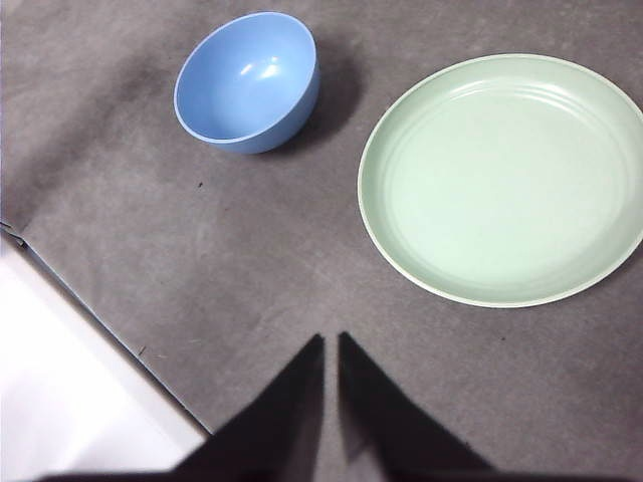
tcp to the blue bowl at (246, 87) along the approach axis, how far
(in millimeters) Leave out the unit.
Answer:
366
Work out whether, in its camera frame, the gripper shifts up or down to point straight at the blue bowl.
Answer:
up
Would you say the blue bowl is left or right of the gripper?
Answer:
left
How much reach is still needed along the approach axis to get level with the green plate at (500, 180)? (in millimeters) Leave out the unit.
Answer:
229
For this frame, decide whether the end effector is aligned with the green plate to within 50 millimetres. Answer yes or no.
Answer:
no
